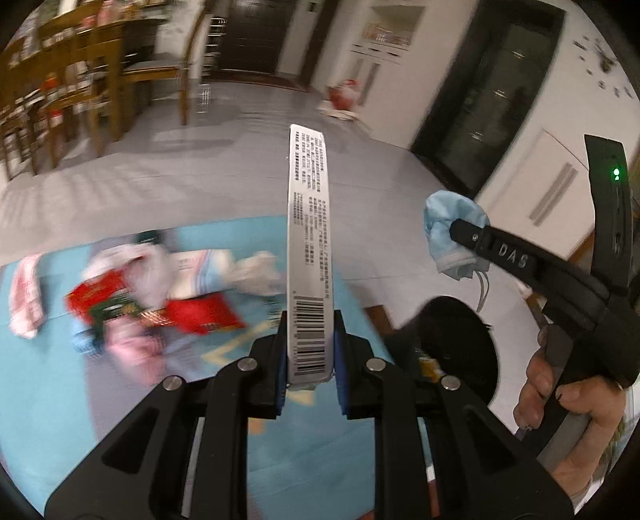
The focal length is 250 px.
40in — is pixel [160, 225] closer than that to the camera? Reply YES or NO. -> YES
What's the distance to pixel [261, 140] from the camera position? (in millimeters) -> approximately 1358mm
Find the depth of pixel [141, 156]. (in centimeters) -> approximately 97.7cm
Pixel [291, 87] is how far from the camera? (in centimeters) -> approximately 272.3cm
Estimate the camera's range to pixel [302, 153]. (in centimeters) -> approximately 12.3cm
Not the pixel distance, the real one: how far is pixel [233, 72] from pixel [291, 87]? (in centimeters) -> approximately 106.3cm
